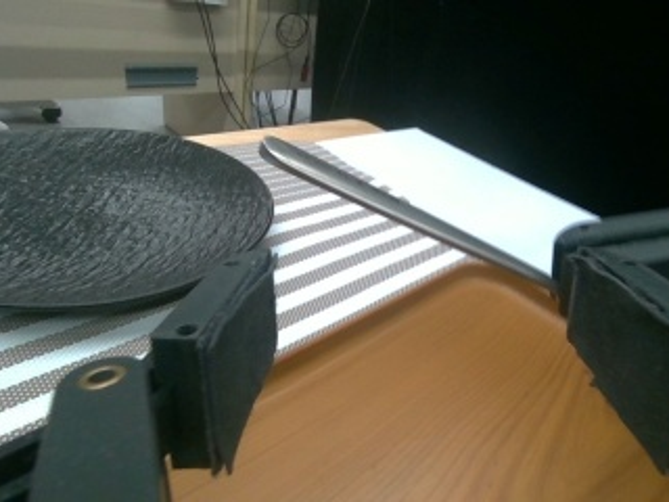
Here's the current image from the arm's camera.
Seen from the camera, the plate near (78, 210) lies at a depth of 30 centimeters.
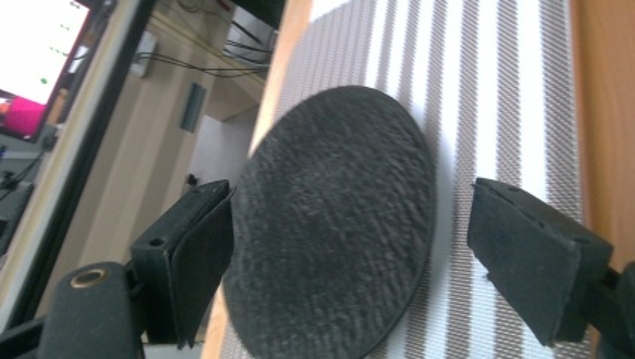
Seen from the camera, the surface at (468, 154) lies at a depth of 19 centimeters.
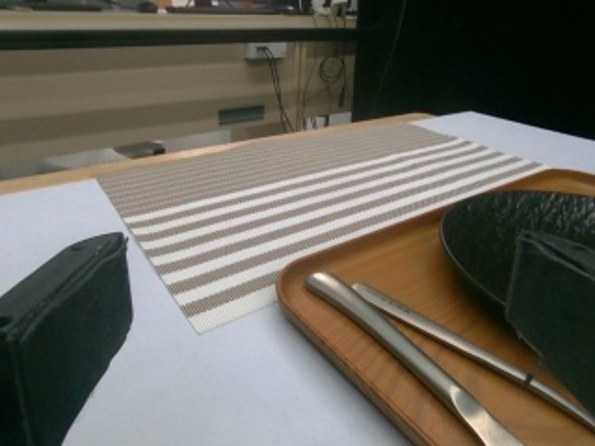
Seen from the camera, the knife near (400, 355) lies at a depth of 19 centimeters.
